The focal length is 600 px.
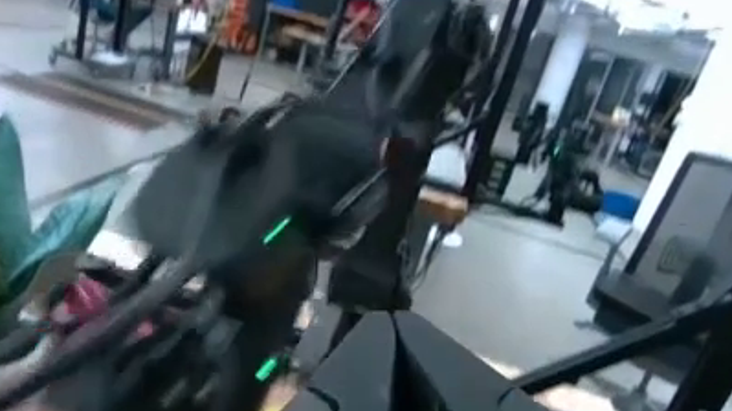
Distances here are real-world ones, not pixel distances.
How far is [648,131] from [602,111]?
0.369 meters

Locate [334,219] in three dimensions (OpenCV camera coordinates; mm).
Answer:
(-15, 7, 272)

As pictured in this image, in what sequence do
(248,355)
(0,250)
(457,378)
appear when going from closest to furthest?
(457,378) < (248,355) < (0,250)

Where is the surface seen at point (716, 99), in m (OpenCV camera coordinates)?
(2.494, -0.746, 4.332)

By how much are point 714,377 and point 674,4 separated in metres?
4.398

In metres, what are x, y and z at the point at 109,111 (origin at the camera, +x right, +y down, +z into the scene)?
(-1.973, -0.721, 4.521)

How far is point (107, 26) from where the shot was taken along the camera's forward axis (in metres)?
5.225

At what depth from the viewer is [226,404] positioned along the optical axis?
0.817 ft

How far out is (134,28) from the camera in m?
5.253

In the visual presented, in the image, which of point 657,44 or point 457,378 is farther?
point 657,44

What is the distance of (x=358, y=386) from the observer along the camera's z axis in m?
0.072

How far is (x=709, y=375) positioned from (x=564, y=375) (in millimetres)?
142

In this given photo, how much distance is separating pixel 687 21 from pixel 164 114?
3.977 meters

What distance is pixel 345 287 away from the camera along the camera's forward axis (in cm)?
64.1

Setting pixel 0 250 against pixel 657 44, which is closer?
pixel 0 250

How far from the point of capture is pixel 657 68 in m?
4.424

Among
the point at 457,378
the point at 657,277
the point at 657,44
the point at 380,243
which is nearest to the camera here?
the point at 457,378

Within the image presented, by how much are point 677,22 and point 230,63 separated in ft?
11.288

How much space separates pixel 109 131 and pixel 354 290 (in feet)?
12.871

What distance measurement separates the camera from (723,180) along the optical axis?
7.422ft

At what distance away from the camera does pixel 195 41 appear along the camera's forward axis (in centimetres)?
510.9

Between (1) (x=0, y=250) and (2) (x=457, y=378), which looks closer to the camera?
(2) (x=457, y=378)

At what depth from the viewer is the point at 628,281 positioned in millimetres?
2341
